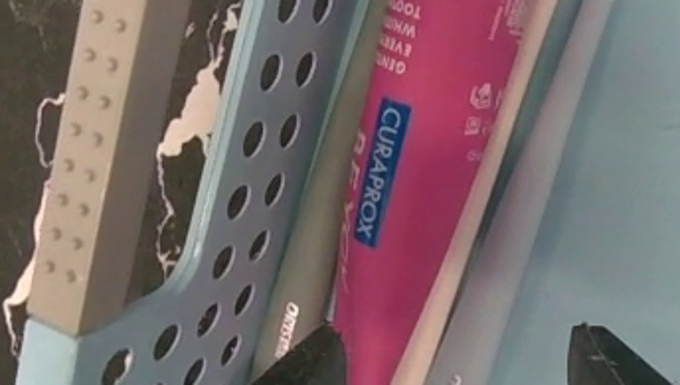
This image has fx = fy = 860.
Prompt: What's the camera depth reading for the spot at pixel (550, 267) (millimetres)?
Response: 206 mm

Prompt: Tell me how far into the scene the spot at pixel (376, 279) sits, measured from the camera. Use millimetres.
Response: 190 mm

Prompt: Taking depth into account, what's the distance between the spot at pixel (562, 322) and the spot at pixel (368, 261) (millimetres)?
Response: 54 mm

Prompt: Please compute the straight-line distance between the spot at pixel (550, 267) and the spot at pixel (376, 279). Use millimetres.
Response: 46 mm

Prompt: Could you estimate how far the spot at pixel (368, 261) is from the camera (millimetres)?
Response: 190 mm

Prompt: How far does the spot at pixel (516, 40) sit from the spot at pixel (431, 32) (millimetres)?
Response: 19 mm

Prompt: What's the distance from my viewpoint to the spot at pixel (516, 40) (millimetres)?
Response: 181 mm

